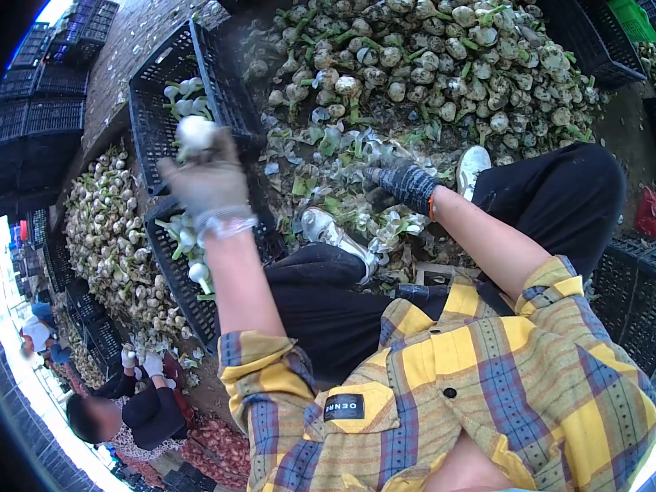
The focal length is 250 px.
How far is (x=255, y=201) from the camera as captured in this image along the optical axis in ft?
2.213

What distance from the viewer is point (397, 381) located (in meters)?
0.225

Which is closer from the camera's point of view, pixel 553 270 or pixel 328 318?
pixel 553 270

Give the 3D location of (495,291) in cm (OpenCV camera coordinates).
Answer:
(24.3, 6.8, 30.8)

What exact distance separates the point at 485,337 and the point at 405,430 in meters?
0.119

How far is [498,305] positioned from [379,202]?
251 mm

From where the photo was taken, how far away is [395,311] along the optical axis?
0.371 metres

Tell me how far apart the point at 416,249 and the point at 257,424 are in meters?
0.597

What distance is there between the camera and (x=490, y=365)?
0.178 metres

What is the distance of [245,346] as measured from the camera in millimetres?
248

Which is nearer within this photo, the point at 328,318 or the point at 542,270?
the point at 542,270

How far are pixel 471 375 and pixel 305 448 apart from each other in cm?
16.9

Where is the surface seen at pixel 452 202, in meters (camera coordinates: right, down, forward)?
(0.158, -0.056, 0.292)

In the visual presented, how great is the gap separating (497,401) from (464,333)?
89 millimetres

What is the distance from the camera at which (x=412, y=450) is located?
0.156 metres

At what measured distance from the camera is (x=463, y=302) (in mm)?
319

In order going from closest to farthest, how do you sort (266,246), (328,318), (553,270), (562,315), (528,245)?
(562,315) → (553,270) → (528,245) → (328,318) → (266,246)

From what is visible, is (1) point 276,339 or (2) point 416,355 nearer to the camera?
(2) point 416,355

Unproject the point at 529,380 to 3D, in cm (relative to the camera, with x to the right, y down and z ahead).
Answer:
(16.6, 11.6, 13.8)

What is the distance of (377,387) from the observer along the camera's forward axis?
221 millimetres

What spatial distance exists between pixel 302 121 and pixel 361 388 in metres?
0.650

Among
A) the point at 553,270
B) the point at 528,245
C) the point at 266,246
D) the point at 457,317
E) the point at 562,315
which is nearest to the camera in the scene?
the point at 562,315

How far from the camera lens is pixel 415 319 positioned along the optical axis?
1.096 ft
